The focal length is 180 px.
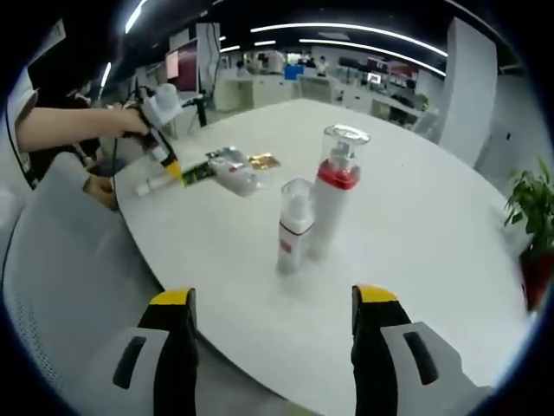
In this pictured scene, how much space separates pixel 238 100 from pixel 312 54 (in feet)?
9.999

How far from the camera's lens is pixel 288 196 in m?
0.163

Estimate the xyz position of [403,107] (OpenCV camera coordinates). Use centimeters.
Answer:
(177.2, -138.7, 174.3)

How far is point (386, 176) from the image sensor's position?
0.399m

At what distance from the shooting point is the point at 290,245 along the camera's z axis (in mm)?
190

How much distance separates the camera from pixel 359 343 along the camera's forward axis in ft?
0.218

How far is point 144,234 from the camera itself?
0.271 meters

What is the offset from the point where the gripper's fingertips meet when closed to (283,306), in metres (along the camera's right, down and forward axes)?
(0.001, 0.061, 0.070)

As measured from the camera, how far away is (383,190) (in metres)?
0.358

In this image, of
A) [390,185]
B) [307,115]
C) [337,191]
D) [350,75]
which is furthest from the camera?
[350,75]

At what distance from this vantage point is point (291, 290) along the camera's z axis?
21.2 centimetres

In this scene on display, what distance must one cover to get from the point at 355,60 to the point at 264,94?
3221 millimetres

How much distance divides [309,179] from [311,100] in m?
0.919

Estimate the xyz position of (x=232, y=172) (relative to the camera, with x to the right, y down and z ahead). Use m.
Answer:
(-0.080, -0.072, 0.346)

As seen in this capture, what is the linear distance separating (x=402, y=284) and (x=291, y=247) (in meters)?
0.183

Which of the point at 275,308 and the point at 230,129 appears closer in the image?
the point at 275,308

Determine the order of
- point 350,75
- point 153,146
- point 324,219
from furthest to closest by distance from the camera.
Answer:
point 350,75 → point 153,146 → point 324,219

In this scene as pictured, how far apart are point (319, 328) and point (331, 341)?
0.022 meters

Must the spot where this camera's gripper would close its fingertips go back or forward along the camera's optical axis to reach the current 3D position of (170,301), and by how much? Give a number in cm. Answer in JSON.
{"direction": "back", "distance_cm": 4.5}

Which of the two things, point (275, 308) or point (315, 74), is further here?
point (315, 74)

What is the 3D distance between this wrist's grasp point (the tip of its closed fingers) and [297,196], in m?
0.073

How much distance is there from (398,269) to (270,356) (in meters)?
0.217

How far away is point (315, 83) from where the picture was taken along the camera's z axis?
1646mm

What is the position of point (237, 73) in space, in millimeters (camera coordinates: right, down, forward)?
(-716, -2709, 2892)

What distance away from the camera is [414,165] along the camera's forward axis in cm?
45.6

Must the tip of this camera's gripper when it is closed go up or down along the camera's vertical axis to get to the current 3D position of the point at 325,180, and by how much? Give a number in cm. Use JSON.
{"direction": "up", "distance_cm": 8.2}
